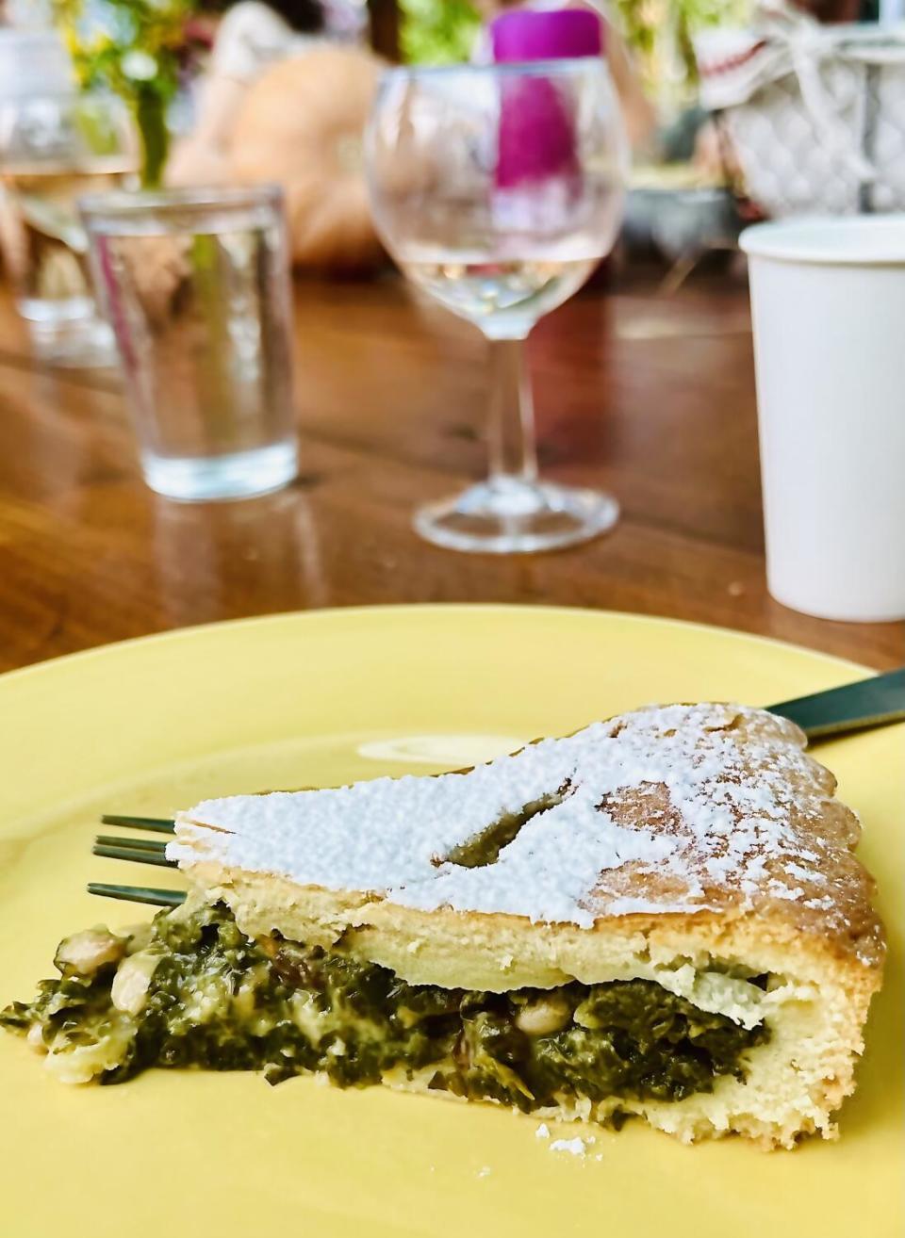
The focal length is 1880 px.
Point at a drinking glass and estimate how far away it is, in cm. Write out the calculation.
Position in the image: (501, 251)
Edge pixels: (493, 64), (515, 551)
Apparent size = √((515 - 493)² + (551 - 64)²) = 487 px
Actual size ≈ 13.9 cm
Distance = focal length × actual size / apparent size = 1880 × 13.9 / 487 = 53.7 cm
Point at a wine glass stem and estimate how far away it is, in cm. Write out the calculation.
Position in the image: (512, 414)
Edge pixels: (506, 339), (515, 478)
Apparent size = √((515 - 506)² + (478 - 339)²) = 139 px
Actual size ≈ 4.0 cm
Distance = focal length × actual size / apparent size = 1880 × 4.0 / 139 = 54.1 cm
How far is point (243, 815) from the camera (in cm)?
37.4
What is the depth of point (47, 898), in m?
0.38
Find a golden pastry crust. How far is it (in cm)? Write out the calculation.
Position in the image: (639, 913)
Edge pixels: (173, 854), (881, 933)
Apparent size = √((881 - 173)² + (933 - 854)²) = 712 px
Actual size ≈ 13.3 cm
Distance = focal length × actual size / apparent size = 1880 × 13.3 / 712 = 35.1 cm
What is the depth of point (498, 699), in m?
0.42
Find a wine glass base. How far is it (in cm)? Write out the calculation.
Position in the image: (515, 517)
Edge pixels: (414, 523), (617, 513)
Apparent size = √((617 - 414)² + (523 - 513)²) = 203 px
Actual size ≈ 5.7 cm
Distance = focal length × actual size / apparent size = 1880 × 5.7 / 203 = 52.8 cm
